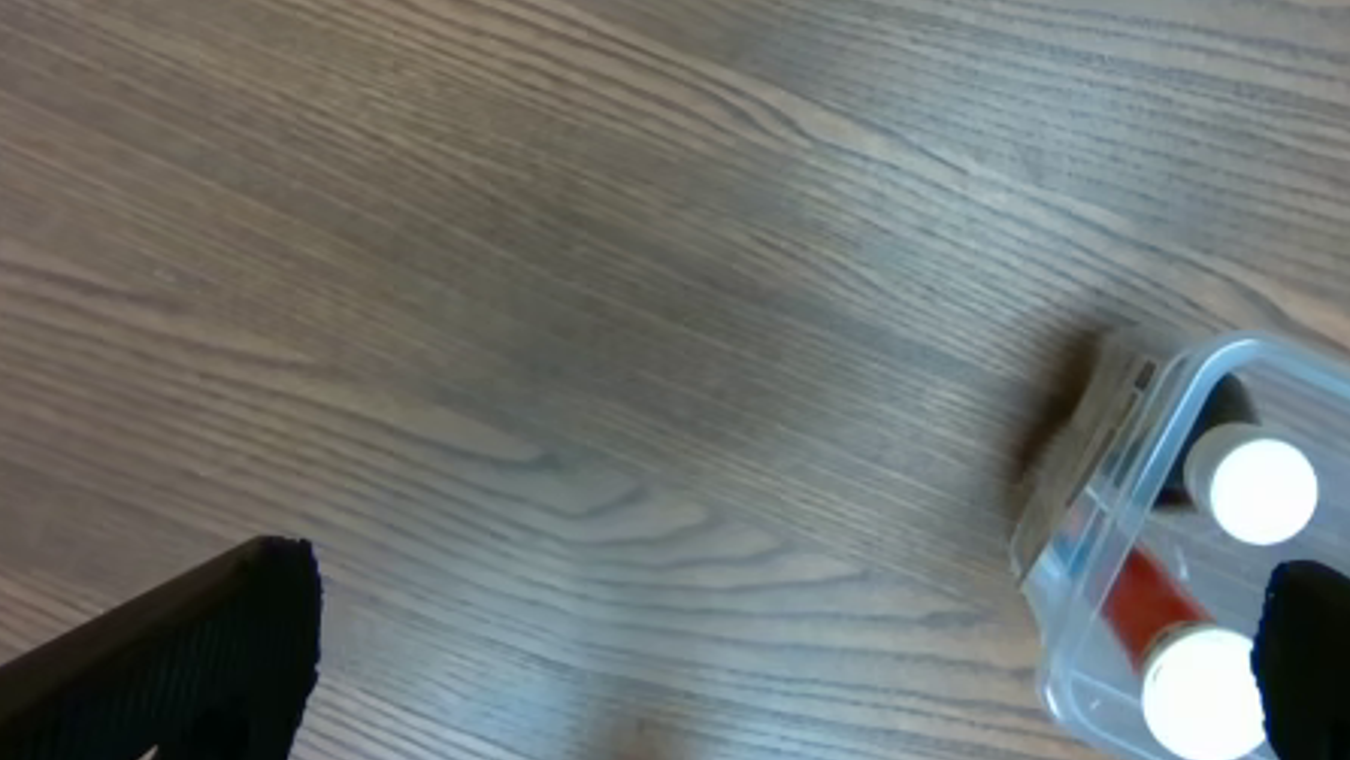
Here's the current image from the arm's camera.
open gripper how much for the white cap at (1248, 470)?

3.4 centimeters

